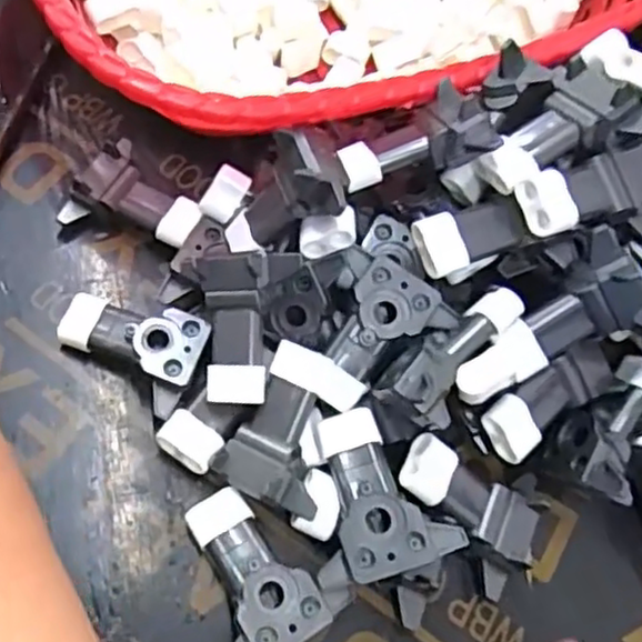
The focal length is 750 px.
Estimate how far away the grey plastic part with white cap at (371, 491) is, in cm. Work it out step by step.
Edge pixels: (316, 428), (426, 575)
Real span ≈ 7.5 cm
Apparent span = sqrt((426 - 316)^2 + (575 - 428)^2) = 184 px
Distance = focal length * real span / apparent span = 750 * 7.5 / 184 = 30.6 cm
